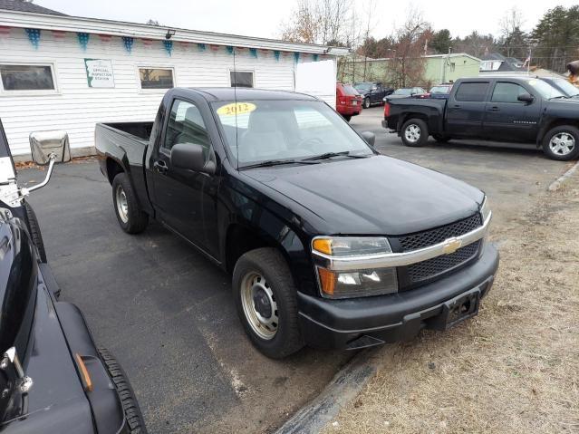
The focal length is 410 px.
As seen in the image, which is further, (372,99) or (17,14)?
(372,99)

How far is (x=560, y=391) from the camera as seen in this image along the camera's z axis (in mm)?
2504

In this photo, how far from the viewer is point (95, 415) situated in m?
1.29

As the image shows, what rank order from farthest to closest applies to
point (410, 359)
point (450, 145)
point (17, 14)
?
1. point (450, 145)
2. point (17, 14)
3. point (410, 359)

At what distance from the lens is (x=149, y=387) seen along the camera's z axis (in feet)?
8.81

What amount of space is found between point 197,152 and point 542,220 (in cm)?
487

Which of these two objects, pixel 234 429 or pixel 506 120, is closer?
pixel 234 429

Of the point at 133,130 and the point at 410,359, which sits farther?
the point at 133,130

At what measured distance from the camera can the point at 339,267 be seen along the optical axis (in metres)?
2.31

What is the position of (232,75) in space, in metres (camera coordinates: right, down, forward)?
(-1.89, -4.67, 13.64)

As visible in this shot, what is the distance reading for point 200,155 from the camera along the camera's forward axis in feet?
9.97

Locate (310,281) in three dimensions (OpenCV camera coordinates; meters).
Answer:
(0.12, 0.38, 2.42)

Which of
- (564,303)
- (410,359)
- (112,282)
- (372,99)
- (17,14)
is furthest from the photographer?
(372,99)

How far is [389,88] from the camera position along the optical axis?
1319 inches

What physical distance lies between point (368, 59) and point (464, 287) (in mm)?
39644

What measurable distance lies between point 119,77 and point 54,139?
32.5 feet

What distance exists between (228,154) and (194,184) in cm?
49

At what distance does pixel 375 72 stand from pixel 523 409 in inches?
1560

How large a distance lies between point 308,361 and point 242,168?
1486 mm

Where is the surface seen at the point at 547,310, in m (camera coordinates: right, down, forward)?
(2.10, 0.76, 3.36)

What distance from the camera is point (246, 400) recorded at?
2.57 meters

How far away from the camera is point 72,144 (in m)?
10.9

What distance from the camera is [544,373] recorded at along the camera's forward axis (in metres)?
2.66
